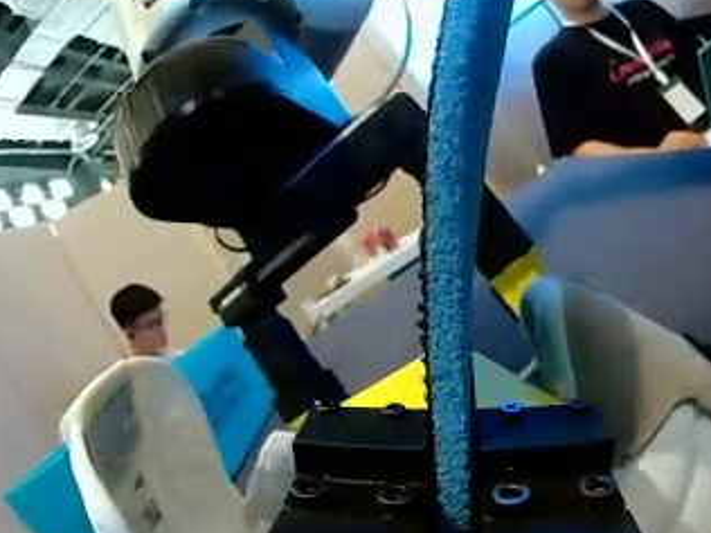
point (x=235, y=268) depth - 290.1 centimeters.
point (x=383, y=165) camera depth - 17.5 centimeters.
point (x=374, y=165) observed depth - 17.5 centimeters.
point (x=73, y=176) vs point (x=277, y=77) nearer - Point (x=277, y=77).
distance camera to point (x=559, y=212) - 60.6 centimeters.
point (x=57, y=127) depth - 558.2 centimeters.
